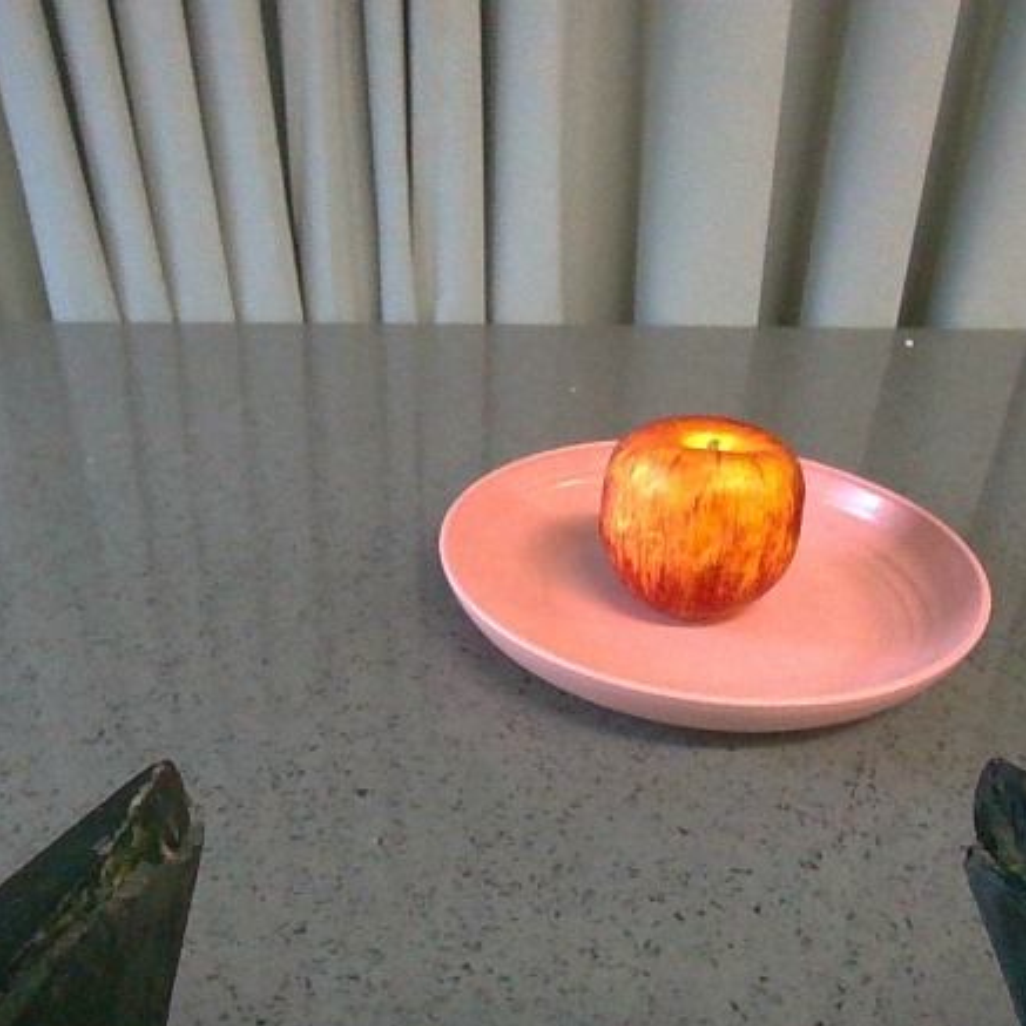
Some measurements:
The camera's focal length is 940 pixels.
the apple grasp width	7 cm
the apple observed depth	30 cm
the plate depth value	35 cm
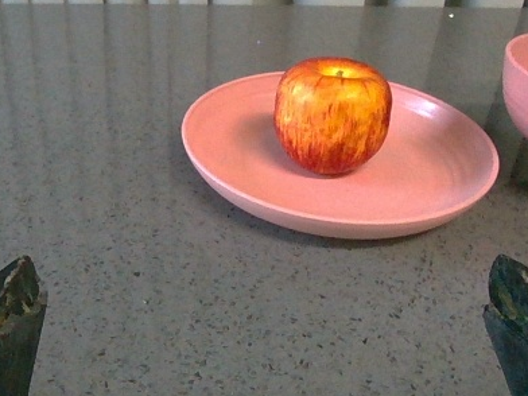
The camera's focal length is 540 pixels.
the plate observed depth	34 cm
the apple depth value	30 cm
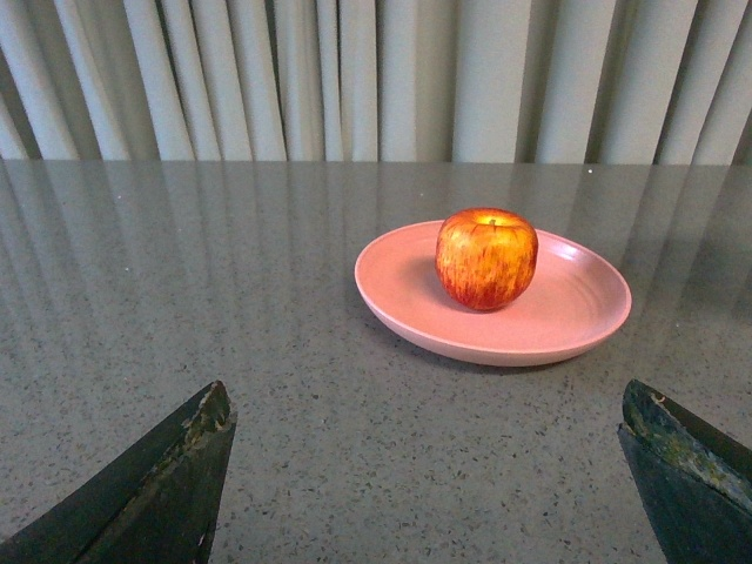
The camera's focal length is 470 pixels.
the apple observed depth	30 cm
the plate depth value	35 cm
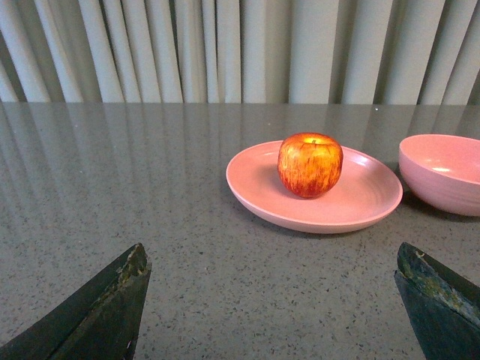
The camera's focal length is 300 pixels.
the plate @ 367,193 observed depth	35 cm
the apple depth value	30 cm
